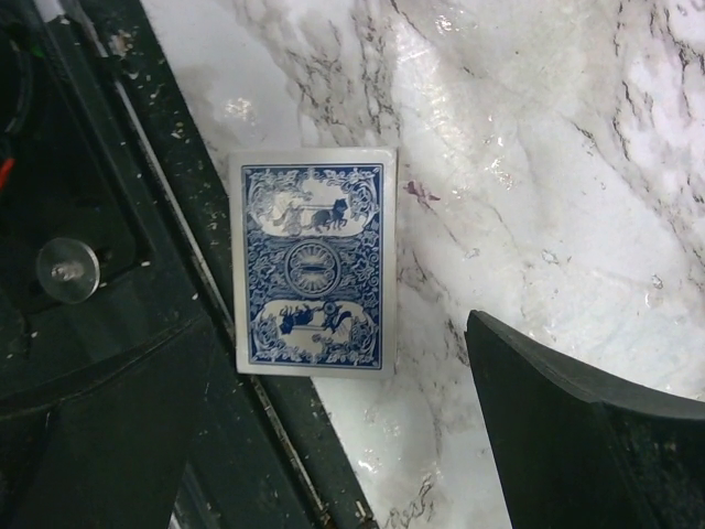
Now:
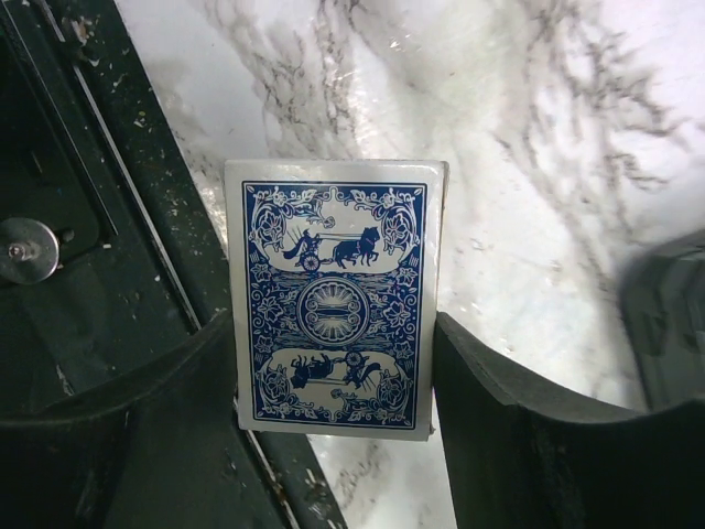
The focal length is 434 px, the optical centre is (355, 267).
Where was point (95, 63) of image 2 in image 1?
[134, 76]
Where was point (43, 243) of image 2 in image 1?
[85, 262]
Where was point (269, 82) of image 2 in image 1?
[303, 80]
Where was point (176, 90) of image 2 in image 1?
[207, 97]
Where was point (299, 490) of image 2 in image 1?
[348, 522]
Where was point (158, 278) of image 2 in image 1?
[195, 296]
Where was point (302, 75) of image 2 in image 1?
[339, 69]
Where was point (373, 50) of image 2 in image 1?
[420, 32]
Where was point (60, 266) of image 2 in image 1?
[102, 284]
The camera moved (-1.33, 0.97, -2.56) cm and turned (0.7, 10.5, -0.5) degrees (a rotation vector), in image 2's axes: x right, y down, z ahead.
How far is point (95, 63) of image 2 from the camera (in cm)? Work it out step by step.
Match in image 1: (134, 76)
Lens distortion: small
Without the rotation = (134, 76) rotated by (-0.7, -10.5, 0.5) degrees = (26, 57)
Disparity in x = 26 - 95 = -69 px
Pixels from centre = 26 - 355 = -329 px
Depth = (focal length · move right - pixels from centre · move ahead) / disparity = (434 · (-1.33) - (-329) · (-2.56)) / (-69) = (-577.22 - 842.24) / (-69) = -1419.46 / (-69) = 20.6 cm
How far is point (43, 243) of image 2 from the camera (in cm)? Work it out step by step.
Match in image 1: (85, 262)
Lens distortion: small
Without the rotation = (85, 262) rotated by (-0.7, -10.5, 0.5) degrees = (-41, 264)
Disparity in x = -41 - 43 = -84 px
Pixels from centre = -41 - 355 = -396 px
Depth = (focal length · move right - pixels from centre · move ahead) / disparity = (434 · (-1.33) - (-396) · (-2.56)) / (-84) = (-577.22 - 1013.76) / (-84) = -1590.98 / (-84) = 18.9 cm
